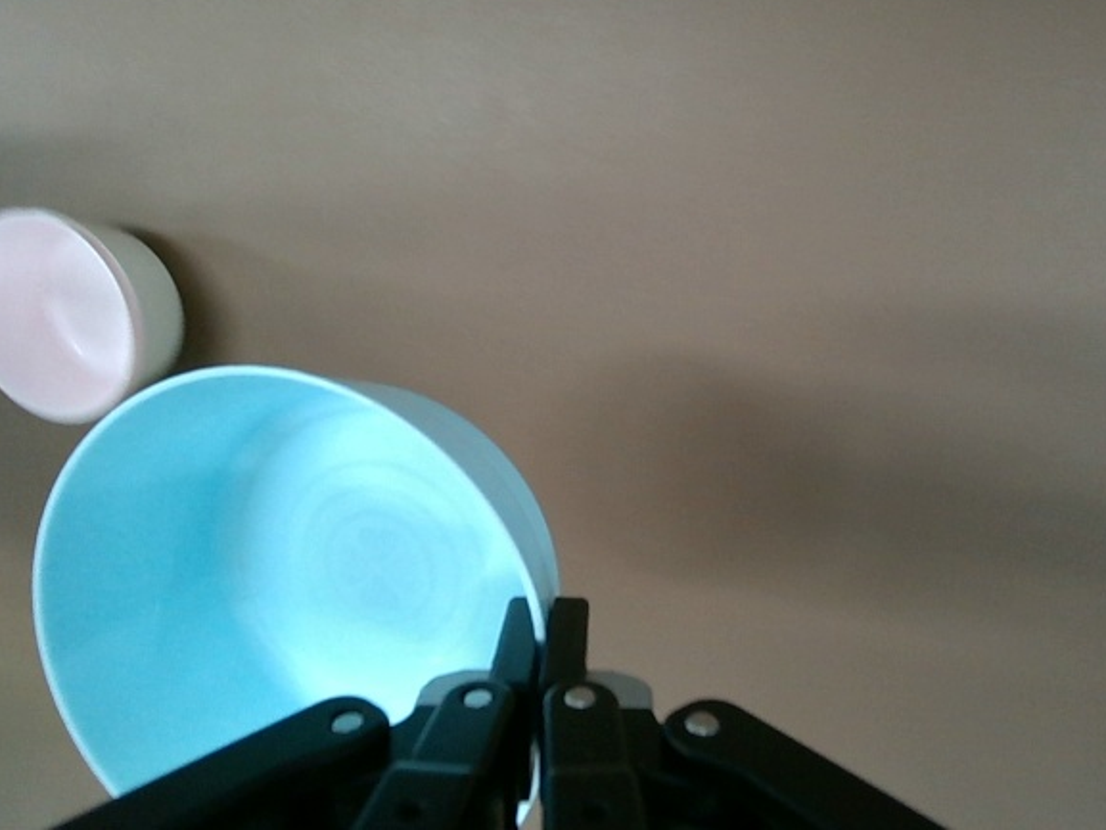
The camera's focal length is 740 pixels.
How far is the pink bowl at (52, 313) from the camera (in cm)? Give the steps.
Actual size ≈ 11.5 cm
Edges: (83, 225), (83, 422)
Apparent size = 422 − 225 = 197 px
Distance from the camera = focal length × actual size / apparent size = 740 × 11.5 / 197 = 43.2 cm
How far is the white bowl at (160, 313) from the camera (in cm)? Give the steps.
Actual size ≈ 11.5 cm
Edges: (83, 225), (83, 422)
Apparent size = 422 − 225 = 197 px
Distance from the camera = focal length × actual size / apparent size = 740 × 11.5 / 197 = 43.2 cm
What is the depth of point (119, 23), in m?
0.42
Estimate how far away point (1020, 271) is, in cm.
34.9
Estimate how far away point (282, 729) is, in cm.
10.8
